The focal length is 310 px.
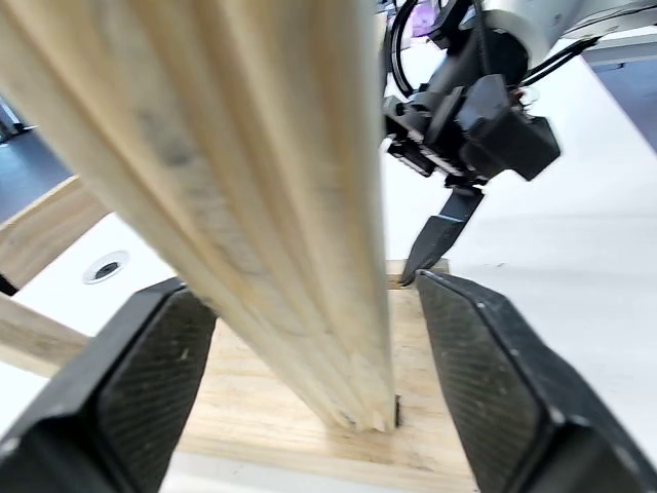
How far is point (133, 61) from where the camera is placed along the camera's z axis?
3.5 cm

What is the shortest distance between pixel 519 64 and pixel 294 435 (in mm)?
256

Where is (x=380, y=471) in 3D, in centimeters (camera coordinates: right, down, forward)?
(2.6, 10.6, 15.8)

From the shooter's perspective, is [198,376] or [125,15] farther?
[198,376]

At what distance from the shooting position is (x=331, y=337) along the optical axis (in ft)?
0.272

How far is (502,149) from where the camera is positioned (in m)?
0.154

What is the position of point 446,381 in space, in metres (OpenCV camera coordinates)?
(0.030, 0.030, 0.078)

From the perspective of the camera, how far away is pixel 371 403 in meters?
0.130

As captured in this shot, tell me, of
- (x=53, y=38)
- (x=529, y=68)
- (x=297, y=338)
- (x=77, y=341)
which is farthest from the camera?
(x=529, y=68)

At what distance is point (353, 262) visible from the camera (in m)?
0.061

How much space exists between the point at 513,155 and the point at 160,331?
17.0cm

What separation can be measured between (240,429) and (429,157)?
8.13 inches

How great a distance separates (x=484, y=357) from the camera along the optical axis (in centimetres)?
6.2

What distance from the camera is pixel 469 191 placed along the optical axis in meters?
0.211

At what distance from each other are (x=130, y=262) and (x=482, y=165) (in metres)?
0.384

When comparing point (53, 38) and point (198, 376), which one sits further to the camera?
point (198, 376)

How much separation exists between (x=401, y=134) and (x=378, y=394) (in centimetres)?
15.5

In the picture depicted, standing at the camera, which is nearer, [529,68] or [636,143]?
[529,68]

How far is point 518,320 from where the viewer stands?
6.3cm

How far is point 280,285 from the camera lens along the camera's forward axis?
0.065 metres

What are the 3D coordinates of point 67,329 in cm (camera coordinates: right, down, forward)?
(-11.8, 3.0, 14.0)

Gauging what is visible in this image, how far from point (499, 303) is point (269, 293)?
0.163ft

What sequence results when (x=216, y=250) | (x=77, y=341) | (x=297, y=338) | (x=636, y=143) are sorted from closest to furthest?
(x=216, y=250), (x=297, y=338), (x=77, y=341), (x=636, y=143)
